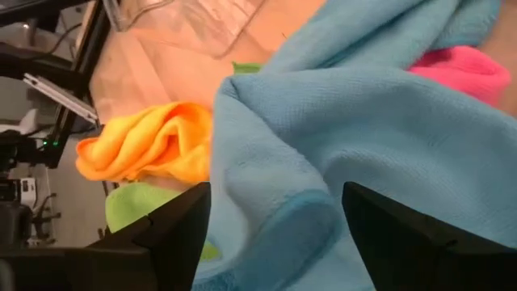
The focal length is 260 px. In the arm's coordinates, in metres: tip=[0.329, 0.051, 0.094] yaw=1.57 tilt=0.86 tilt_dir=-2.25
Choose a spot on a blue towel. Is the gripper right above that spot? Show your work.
Blue towel: pixel (333, 120)
Spot straight below the gripper: (281, 191)
Offset right in the picture: about 0.009 m
Offset up in the picture: about 0.035 m
Picture right, in the arm's axes = (cos(yaw), sin(yaw)) = (cos(1.57), sin(1.57)) = (0.001, 1.000)
Picture up, in the arm's axes = (-sin(yaw), cos(yaw)) = (-1.000, 0.001)
Move = offset right * picture right + offset up * picture up = 0.009 * (0.001, 1.000) + 0.035 * (-1.000, 0.001) = (-0.035, 0.009) m
Target = tip + move = (0.329, 0.051) + (-0.035, 0.009) = (0.294, 0.060) m
Length of the move = sqrt((-0.035)^2 + 0.009^2) = 0.036 m
Lined up (within 0.02 m)? 0.036 >= 0.02, so no
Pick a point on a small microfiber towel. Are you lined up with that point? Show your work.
Small microfiber towel: pixel (151, 142)
Spot straight below the gripper: (281, 191)
Offset right in the picture: about -0.248 m
Offset up in the picture: about 0.054 m
Picture right, in the arm's axes = (cos(yaw), sin(yaw)) = (cos(1.57), sin(1.57)) = (0.001, 1.000)
Picture up, in the arm's axes = (-sin(yaw), cos(yaw)) = (-1.000, 0.001)
Move = offset right * picture right + offset up * picture up = -0.248 * (0.001, 1.000) + 0.054 * (-1.000, 0.001) = (-0.054, -0.248) m
Target = tip + move = (0.329, 0.051) + (-0.054, -0.248) = (0.275, -0.197) m
Length of the move = sqrt((-0.054)^2 + (-0.248)^2) = 0.254 m
Lined up (within 0.02 m)? 0.254 >= 0.02, so no
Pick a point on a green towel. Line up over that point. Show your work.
Green towel: pixel (133, 200)
Spot straight below the gripper: (281, 191)
Offset right in the picture: about -0.222 m
Offset up in the picture: about -0.015 m
Picture right, in the arm's axes = (cos(yaw), sin(yaw)) = (cos(1.57), sin(1.57)) = (0.001, 1.000)
Picture up, in the arm's axes = (-sin(yaw), cos(yaw)) = (-1.000, 0.001)
Move = offset right * picture right + offset up * picture up = -0.222 * (0.001, 1.000) + (-0.015) * (-1.000, 0.001) = (0.015, -0.222) m
Target = tip + move = (0.329, 0.051) + (0.015, -0.222) = (0.344, -0.171) m
Length of the move = sqrt(0.015^2 + (-0.222)^2) = 0.223 m
Lined up already (within 0.02 m)? 0.223 >= 0.02, so no
